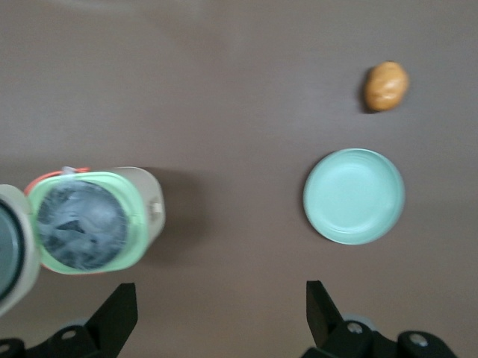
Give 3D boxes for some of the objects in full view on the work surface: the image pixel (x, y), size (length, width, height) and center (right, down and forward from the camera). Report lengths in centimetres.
1. brown potato: [386, 86], [8.8, 6.9, 6.0], [27.3, -17.3, 54.3] cm
2. turquoise plate: [352, 196], [20.1, 19.4, 2.0], [23.6, 3.7, 59.2] cm

